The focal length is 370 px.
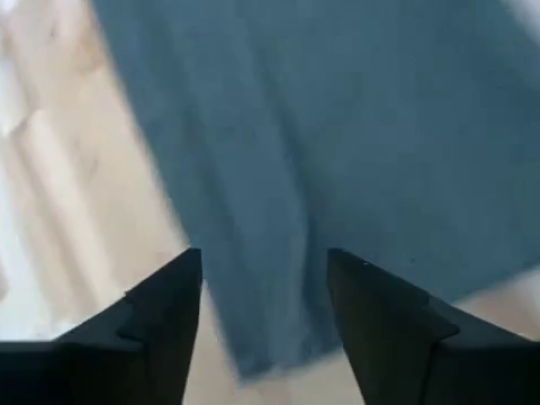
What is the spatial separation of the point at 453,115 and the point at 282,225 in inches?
4.37

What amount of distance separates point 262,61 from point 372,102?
75 millimetres

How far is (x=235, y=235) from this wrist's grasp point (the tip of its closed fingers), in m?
0.119

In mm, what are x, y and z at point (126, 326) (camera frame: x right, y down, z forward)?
(-24, 21, 59)

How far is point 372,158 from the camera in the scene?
0.703ft

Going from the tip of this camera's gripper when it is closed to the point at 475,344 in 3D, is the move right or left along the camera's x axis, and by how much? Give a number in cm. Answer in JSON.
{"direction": "right", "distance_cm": 3.2}

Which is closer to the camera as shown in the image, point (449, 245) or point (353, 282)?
point (353, 282)

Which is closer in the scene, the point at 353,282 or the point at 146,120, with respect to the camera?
the point at 353,282

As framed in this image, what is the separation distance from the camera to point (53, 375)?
33 mm

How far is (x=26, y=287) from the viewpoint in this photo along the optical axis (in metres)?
0.254

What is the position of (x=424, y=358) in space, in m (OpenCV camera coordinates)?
(0.026, 0.027, 0.064)

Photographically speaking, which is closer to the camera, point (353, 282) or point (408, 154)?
point (353, 282)

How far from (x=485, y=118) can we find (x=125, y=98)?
0.745 feet

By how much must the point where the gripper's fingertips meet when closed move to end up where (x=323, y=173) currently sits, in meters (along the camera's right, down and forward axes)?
(0.031, -0.036, 0.110)

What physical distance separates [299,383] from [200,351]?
6.2 centimetres

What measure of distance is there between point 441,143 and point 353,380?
0.138 meters

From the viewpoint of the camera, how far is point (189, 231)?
0.767 ft

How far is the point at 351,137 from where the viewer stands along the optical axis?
21.9 cm

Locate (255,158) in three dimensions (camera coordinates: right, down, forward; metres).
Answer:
(-0.009, -0.028, 0.230)

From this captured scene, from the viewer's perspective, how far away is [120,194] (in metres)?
0.248

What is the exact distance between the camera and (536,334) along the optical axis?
192mm

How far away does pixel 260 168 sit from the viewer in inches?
8.99

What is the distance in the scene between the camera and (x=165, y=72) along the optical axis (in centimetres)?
25.2

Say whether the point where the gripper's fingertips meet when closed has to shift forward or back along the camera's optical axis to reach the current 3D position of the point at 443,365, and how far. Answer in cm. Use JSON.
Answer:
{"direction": "back", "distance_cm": 5.0}
